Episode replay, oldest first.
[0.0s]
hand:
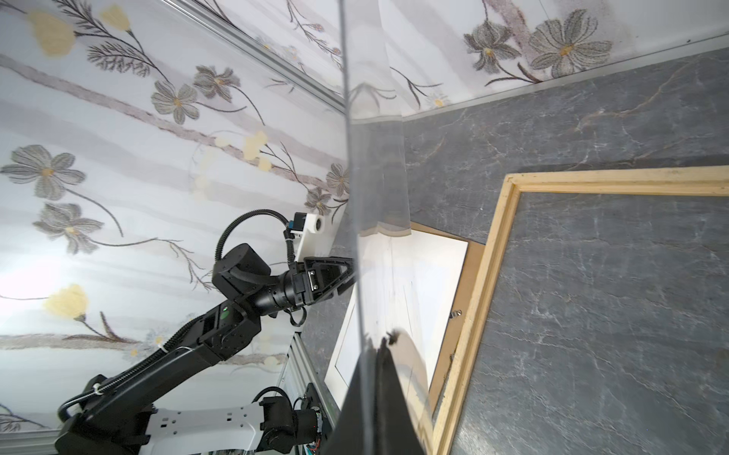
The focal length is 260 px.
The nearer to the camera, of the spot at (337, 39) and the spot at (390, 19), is the spot at (390, 19).
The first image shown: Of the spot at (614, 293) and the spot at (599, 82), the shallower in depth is the spot at (614, 293).
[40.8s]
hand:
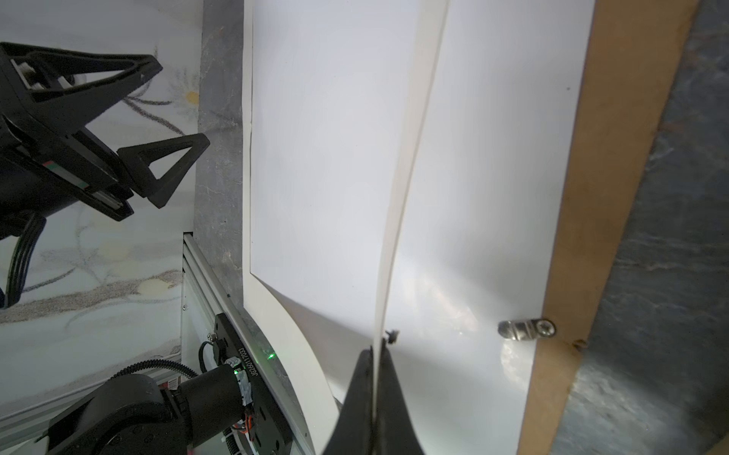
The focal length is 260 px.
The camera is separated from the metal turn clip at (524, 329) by 11.2 centimeters.
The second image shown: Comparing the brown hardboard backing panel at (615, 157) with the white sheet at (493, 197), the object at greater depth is the white sheet.
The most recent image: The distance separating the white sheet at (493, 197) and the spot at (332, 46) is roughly 14.8 centimeters.
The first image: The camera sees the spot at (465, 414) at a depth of 36.0 centimeters.
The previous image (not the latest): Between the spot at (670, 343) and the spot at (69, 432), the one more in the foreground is the spot at (670, 343).
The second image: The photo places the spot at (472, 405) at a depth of 12.8 centimeters.
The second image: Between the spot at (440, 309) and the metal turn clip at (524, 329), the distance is 3.9 centimeters.
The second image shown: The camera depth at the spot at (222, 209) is 36.3 centimeters.
